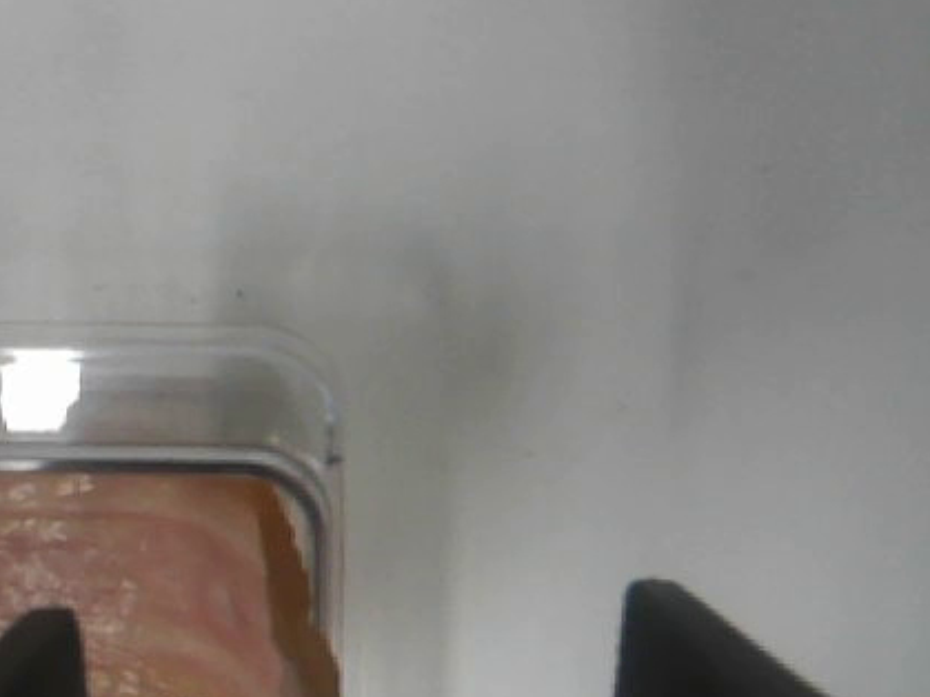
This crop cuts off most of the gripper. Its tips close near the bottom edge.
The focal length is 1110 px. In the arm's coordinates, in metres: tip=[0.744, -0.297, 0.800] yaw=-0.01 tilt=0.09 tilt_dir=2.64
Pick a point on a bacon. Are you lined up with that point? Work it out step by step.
Bacon: at (178, 569)
Spot straight below the gripper: (335, 676)
Gap right in the image ≈ -0.026 m
Gap up in the image ≈ -0.010 m (as if seen from straight overhead; perspective puts the point's pixel above the landing spot)
Image right, in the arm's axes = (cos(yaw), sin(yaw)) = (cos(-0.01), sin(-0.01)) = (1.000, -0.010)
Image up, in the arm's axes = (-sin(yaw), cos(yaw)) = (0.010, 1.000)
Move = gap right × image right + gap up × image up = -0.026 × (1.000, -0.010) + (-0.010) × (0.010, 1.000) = (-0.026, -0.010) m
Goal = tip + move = (0.744, -0.297) + (-0.026, -0.010) = (0.718, -0.307) m
Length of the move = √((-0.026)² + (-0.010)²) = 0.028 m
Lined up (within 0.02 m)? 0.028 ≥ 0.02, so no
